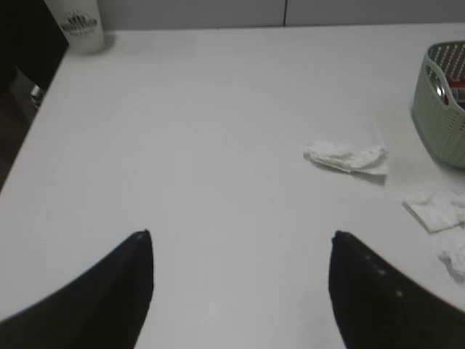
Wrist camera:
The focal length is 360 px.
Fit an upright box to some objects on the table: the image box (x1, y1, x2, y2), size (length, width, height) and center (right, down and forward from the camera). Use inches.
- white cloth: [304, 141, 388, 175], [4.0, 1.7, 1.0], [5.7, -0.9, 17.9] in

